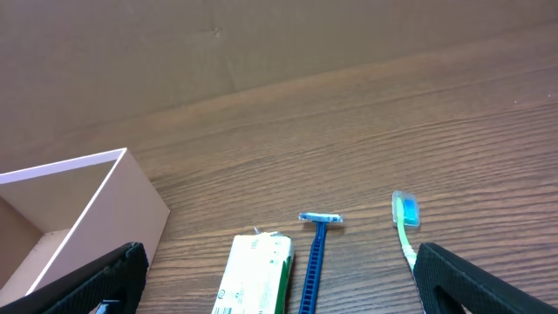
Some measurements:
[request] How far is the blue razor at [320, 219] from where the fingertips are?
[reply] 19.7 centimetres
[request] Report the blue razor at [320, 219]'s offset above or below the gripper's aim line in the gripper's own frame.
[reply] down 10.5 centimetres
